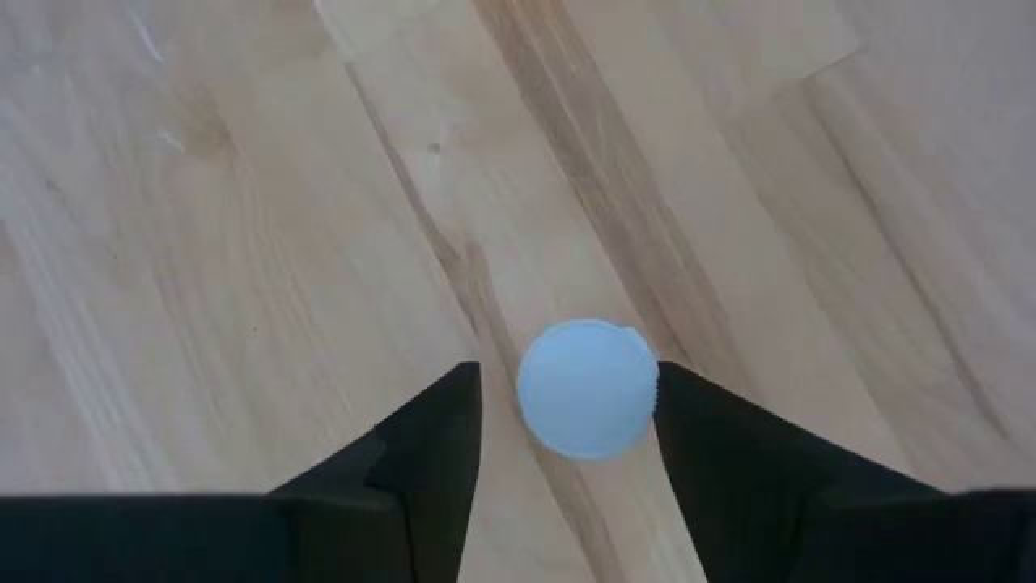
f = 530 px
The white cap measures 26 millimeters across.
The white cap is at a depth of 101 millimeters.
